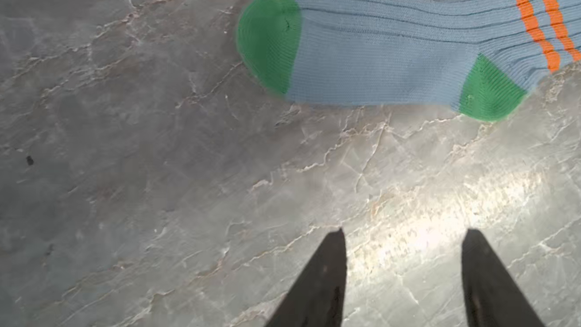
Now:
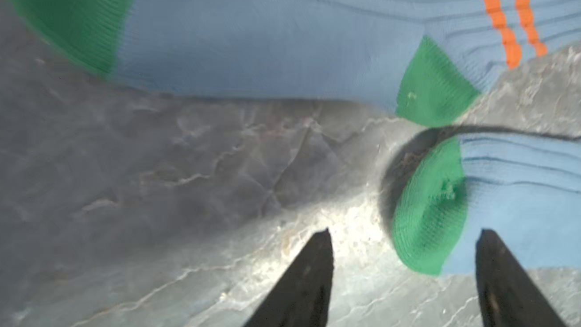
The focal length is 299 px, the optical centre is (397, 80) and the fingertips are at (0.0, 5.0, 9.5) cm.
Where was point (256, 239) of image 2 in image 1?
[354, 207]
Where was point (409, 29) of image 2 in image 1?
[467, 50]
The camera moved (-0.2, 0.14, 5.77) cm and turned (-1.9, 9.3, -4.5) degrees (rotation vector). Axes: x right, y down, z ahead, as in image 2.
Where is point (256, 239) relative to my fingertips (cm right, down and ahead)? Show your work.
Same point in image 1: (354, 207)
Lens distortion: small
With the camera's turn undone = (354, 207) rotated by (1.9, -9.3, 4.5) degrees = (294, 194)
Shift in y = 194 − 239 = -45 px
Pixels from centre = 194 − 80 = 114 px
Depth = (focal length × move down − pixels from centre × move ahead) ÷ shift = (299 × 0.14 − 114 × 5.77) ÷ (-45) = (41.86 − 657.78) ÷ (-45) = -615.92 ÷ (-45) = 13.7 cm
Right of the camera ≈ -6.5 cm
Down from the camera ≈ 6.8 cm
From the fingertips = (right, down, depth) − fingertips = (-6.5, 6.8, 13.7) − (0.0, 5.0, 9.5) = (-6.5, 1.8, 4.2) cm
If I closed now, would that point be between the fingertips? no
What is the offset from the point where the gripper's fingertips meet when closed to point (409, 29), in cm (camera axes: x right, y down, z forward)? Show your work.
Same point in image 1: (467, 50)
Lens distortion: small
With the camera's turn undone = (467, 50) rotated by (1.9, -9.3, 4.5) degrees = (420, 44)
Shift in y = 44 − 29 = 15 px
Pixels from centre = 44 − 80 = -36 px
Depth = (focal length × move down − pixels from centre × move ahead) ÷ shift = (299 × 0.14 − (-36) × 5.77) ÷ 15 = (41.86 − (-207.72)) ÷ 15 = 249.58 ÷ 15 = 16.6 cm
Right of the camera ≈ 0.7 cm
Down from the camera ≈ -2.7 cm
From the fingertips = (right, down, depth) − fingertips = (0.7, -2.7, 16.6) − (0.0, 5.0, 9.5) = (0.7, -7.7, 7.1) cm
If I closed now, would that point be between the fingertips? no
